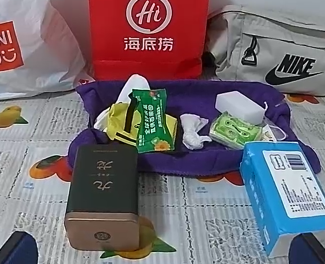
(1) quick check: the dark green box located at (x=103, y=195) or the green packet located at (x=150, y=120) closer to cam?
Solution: dark green box
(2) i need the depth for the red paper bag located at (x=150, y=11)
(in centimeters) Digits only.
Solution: 55.1
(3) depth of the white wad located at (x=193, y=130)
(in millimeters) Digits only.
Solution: 490
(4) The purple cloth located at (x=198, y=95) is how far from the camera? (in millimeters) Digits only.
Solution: 599
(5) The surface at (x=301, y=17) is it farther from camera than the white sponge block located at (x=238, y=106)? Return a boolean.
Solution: true
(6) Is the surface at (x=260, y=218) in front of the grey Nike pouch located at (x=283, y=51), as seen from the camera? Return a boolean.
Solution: true
